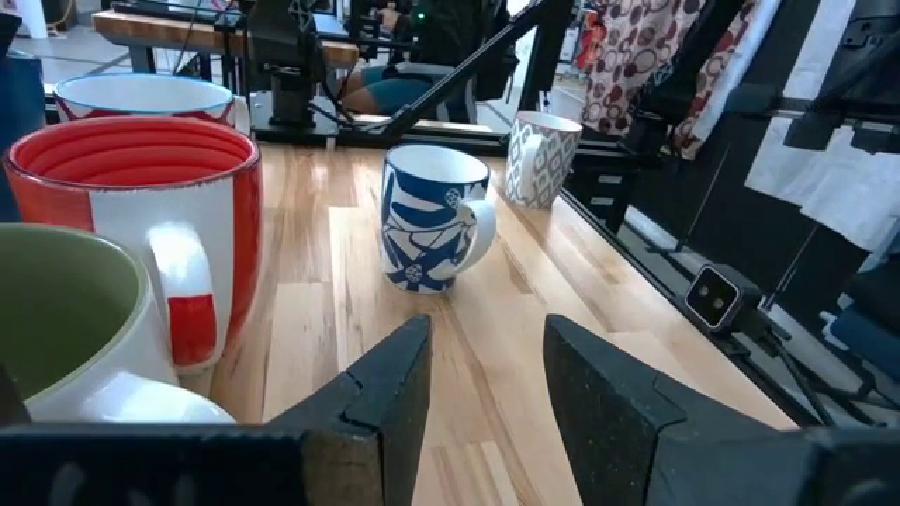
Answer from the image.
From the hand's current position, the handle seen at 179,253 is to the left.
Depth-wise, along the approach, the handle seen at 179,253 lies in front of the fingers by 5 centimetres.
